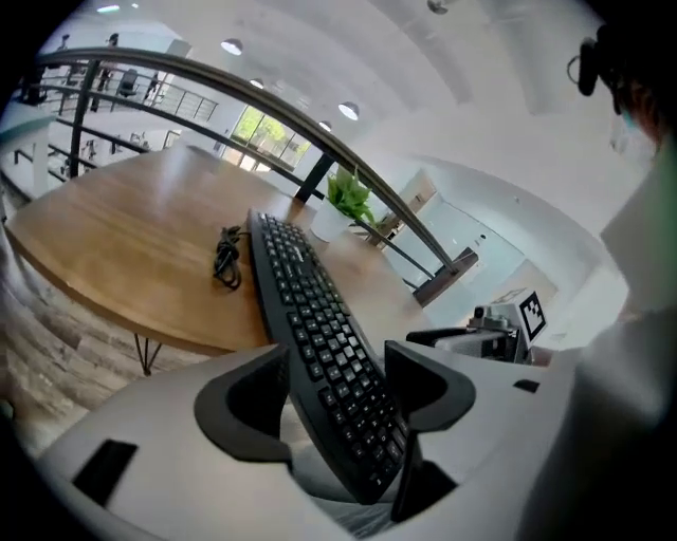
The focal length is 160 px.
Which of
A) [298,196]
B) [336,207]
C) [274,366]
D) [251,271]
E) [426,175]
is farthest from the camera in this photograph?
[426,175]

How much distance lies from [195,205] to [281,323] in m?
0.253

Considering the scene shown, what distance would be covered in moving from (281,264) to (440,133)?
3.733m

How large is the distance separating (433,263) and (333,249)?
3.554 metres

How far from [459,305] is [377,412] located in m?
3.681

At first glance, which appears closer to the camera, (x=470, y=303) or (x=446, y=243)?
(x=470, y=303)

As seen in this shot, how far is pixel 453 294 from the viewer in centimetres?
292.6

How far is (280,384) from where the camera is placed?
7.1cm

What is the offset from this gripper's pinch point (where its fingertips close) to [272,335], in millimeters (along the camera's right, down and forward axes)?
(-71, 15, 35)

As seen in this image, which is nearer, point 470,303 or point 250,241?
point 250,241

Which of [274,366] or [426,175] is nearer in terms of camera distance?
[274,366]

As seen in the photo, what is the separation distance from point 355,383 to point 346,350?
3.9cm

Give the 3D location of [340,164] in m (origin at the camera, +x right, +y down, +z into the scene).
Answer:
(0.016, -0.445, 0.625)

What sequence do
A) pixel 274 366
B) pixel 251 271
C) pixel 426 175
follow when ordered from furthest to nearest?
1. pixel 426 175
2. pixel 251 271
3. pixel 274 366

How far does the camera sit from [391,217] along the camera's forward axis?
260.6 centimetres

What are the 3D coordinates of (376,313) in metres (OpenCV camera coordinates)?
(0.088, 0.104, 0.342)

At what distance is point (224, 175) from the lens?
35.6cm

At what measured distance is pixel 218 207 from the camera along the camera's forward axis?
0.251 meters

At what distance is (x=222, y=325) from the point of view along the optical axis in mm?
132

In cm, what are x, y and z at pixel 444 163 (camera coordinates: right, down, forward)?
(184.5, -176.8, 213.5)

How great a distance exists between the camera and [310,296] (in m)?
0.214

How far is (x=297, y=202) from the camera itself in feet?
1.902

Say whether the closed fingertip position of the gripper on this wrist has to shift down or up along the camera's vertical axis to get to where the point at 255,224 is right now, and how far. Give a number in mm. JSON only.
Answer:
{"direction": "up", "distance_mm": 127}

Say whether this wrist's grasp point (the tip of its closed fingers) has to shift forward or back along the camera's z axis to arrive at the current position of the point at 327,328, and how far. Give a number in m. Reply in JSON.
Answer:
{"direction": "forward", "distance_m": 0.077}

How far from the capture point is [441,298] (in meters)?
3.076

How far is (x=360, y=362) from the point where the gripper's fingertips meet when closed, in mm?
91

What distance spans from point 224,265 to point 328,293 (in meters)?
0.150
